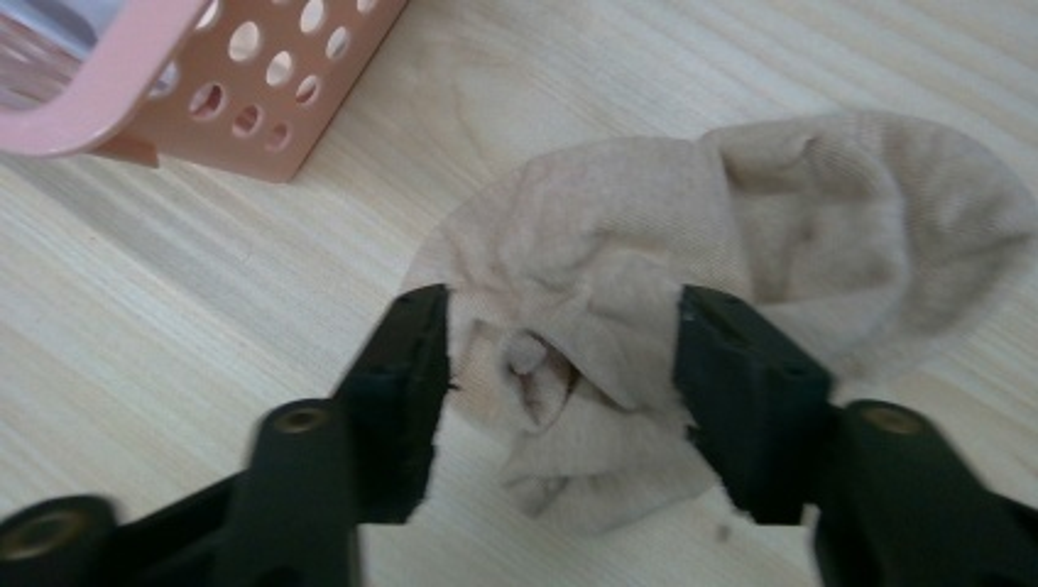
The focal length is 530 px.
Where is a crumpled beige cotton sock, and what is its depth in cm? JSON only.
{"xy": [720, 267], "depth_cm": 14.5}
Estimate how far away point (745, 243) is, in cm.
15.0
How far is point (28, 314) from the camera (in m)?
0.176
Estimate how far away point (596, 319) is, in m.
0.148
